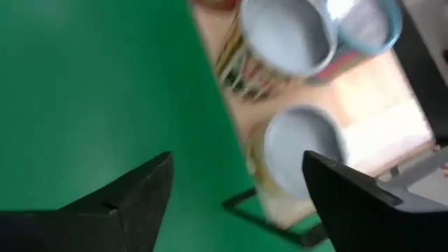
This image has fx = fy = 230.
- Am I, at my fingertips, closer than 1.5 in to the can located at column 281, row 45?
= No
